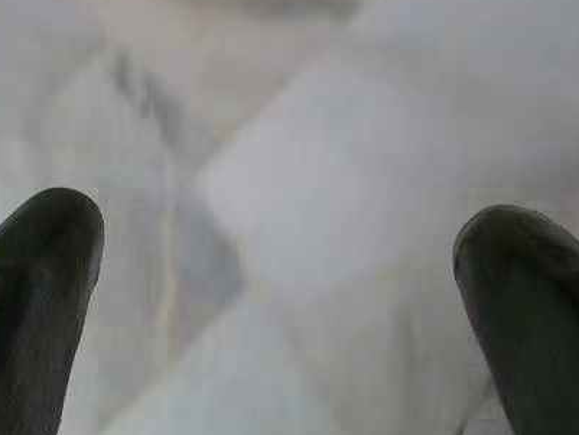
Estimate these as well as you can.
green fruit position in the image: Not visible.
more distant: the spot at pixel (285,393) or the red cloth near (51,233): Not in frame.
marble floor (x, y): (251,155)
